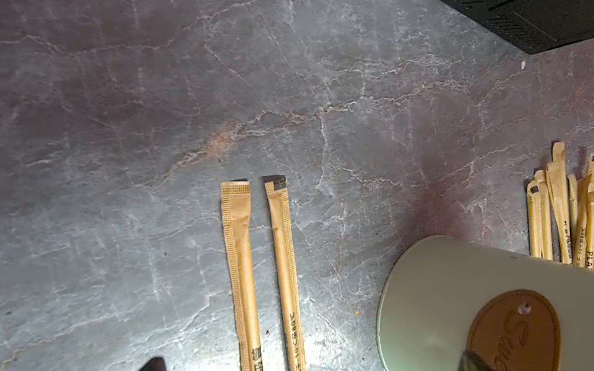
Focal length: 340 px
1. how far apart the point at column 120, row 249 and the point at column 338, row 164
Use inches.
Around 4.8 inches.
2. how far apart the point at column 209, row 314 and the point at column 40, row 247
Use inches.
Around 3.1 inches.
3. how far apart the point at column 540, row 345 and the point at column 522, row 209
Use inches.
Around 7.3 inches.
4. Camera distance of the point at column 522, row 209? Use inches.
Around 11.7 inches.
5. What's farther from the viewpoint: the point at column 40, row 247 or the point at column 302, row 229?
The point at column 302, row 229.
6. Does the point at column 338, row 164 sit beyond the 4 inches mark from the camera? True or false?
True.
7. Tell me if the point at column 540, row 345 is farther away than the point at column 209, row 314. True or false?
False.
